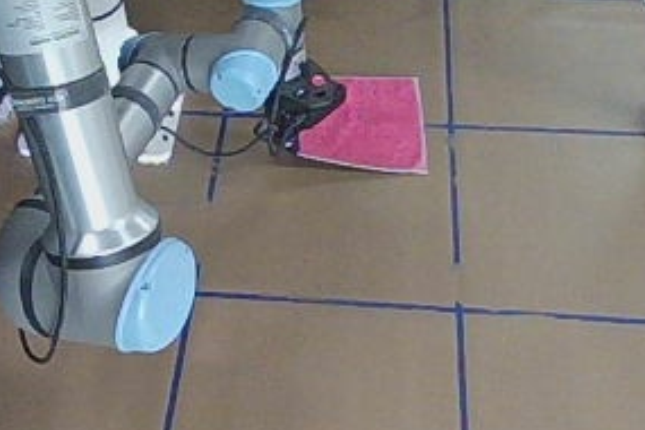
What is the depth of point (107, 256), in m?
0.781
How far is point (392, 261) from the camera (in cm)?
128.9
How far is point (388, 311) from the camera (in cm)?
123.0
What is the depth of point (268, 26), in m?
1.067
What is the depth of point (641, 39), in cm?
161.0
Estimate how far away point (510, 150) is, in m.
1.436
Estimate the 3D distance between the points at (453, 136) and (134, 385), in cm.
70.4
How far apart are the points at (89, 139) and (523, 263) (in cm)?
76.6
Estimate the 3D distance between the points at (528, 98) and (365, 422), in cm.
73.3
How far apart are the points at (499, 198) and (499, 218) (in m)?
0.044
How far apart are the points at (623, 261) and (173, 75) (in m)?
0.728
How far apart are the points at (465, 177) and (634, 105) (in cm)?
37.2
